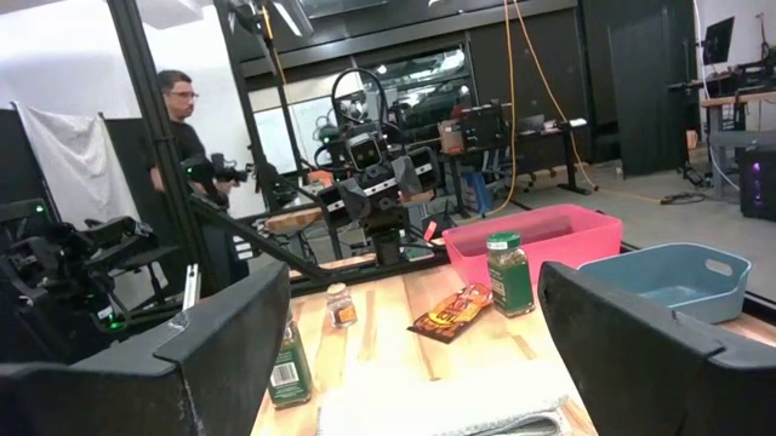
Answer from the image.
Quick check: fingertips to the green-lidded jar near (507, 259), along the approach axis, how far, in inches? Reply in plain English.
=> The fingertips would come level with the green-lidded jar near (507, 259) after a forward move of 14.1 inches.
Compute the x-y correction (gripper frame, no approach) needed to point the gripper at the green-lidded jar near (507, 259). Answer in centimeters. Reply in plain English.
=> The in-plane displacement from the gripper axis to the green-lidded jar near (507, 259) amounts to 14.4 centimeters right and 17.4 centimeters down.
